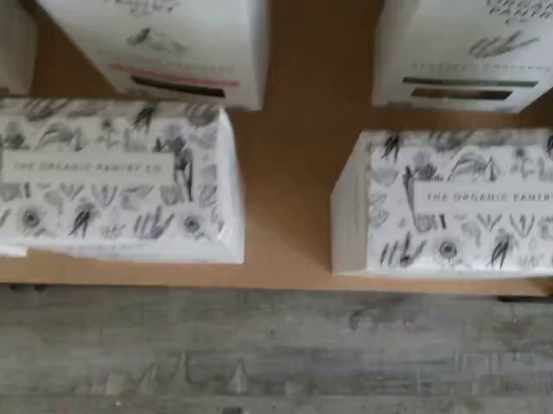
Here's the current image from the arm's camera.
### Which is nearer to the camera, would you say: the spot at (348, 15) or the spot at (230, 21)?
the spot at (230, 21)

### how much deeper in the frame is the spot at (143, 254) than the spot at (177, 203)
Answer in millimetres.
70 millimetres

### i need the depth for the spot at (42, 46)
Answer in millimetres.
439 millimetres

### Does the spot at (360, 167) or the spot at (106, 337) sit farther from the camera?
the spot at (106, 337)

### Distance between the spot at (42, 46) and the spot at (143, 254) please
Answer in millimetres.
246 millimetres

